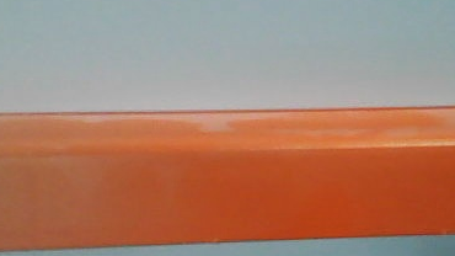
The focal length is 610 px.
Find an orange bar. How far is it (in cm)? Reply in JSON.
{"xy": [319, 175], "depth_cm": 12.8}
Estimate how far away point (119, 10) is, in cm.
12.8
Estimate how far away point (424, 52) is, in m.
0.139
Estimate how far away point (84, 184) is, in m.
0.124
